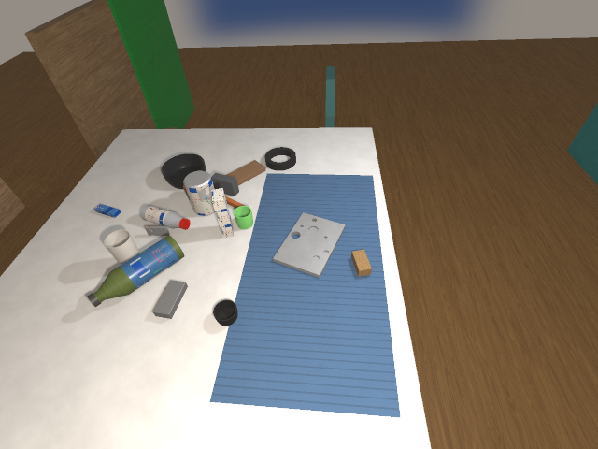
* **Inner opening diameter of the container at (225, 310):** 5 centimeters
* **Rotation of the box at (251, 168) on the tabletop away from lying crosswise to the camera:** 42°
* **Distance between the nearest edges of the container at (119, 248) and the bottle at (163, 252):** 1 centimeter
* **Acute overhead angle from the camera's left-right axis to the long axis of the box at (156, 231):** 2°
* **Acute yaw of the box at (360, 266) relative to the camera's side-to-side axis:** 80°
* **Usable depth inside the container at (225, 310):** 2 centimeters
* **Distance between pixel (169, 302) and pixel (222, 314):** 12 centimeters
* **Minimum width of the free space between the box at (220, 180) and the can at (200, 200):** 4 centimeters
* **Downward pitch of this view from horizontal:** 46°
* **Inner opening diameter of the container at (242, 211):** 4 centimeters
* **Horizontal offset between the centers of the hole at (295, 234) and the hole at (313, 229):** 5 centimeters
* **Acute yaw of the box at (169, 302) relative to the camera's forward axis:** 13°
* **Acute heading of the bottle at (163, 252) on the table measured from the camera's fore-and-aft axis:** 46°
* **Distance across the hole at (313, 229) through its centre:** 3 centimeters
